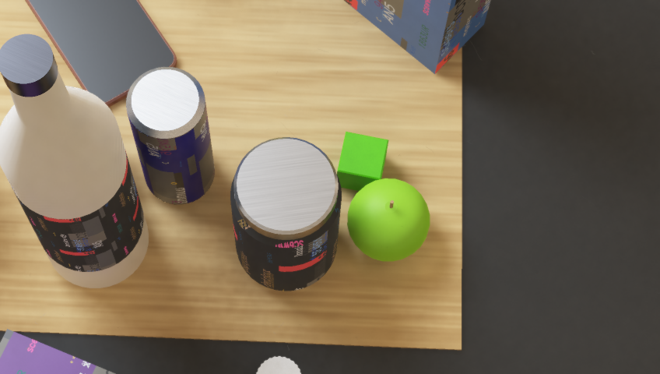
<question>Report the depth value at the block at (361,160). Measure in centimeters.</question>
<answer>102.4 cm</answer>
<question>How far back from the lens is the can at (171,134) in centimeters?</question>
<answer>92.0 cm</answer>
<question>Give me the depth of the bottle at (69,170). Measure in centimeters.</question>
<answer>83.0 cm</answer>
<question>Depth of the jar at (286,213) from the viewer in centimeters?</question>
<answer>90.9 cm</answer>
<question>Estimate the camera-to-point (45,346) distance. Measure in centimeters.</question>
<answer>98.7 cm</answer>
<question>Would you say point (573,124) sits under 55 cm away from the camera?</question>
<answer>nope</answer>
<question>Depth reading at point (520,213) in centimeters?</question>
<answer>104.9 cm</answer>
